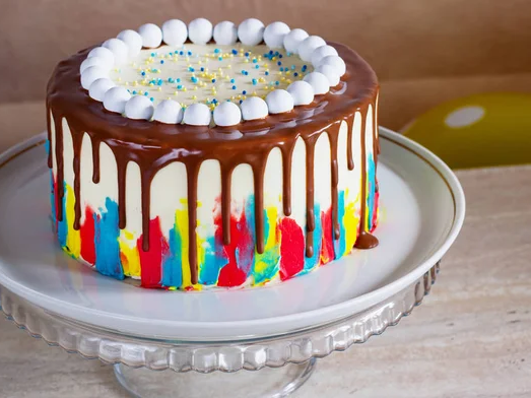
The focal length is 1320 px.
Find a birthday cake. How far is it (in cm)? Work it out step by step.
Pixel: (211, 152)
Opposite edges: (50, 158), (379, 149)
Apparent size = sqrt((379 - 50)^2 + (158 - 149)^2) = 329 px
Actual size ≈ 19.8 cm
Distance from the camera = focal length * actual size / apparent size = 1320 * 19.8 / 329 = 79.4 cm
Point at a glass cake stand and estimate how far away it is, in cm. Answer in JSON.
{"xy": [212, 320], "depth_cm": 74.4}
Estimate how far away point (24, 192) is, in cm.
89.7
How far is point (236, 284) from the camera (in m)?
0.79
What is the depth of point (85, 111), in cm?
79.3
